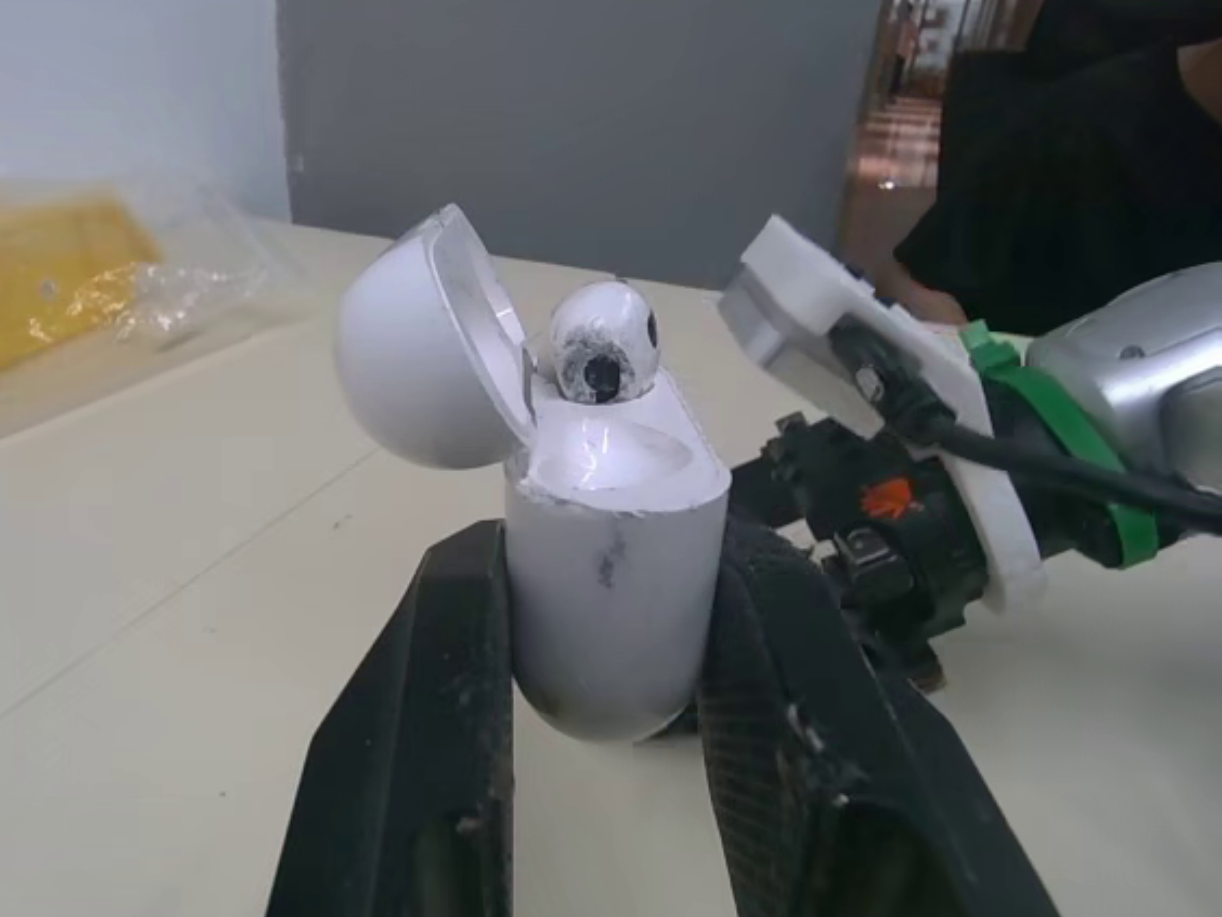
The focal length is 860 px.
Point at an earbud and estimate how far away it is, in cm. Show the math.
Position in the image: (603, 330)
Edges: (549, 352), (658, 334)
Span in the image = √((658 - 549)² + (352 - 334)²) = 110 px
Physical span ≈ 1.1 cm
Depth = focal length · physical span / span in the image = 860 · 1.1 / 110 = 8.6 cm
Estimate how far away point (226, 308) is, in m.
0.576
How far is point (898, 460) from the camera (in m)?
0.205
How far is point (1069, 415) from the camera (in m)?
0.202
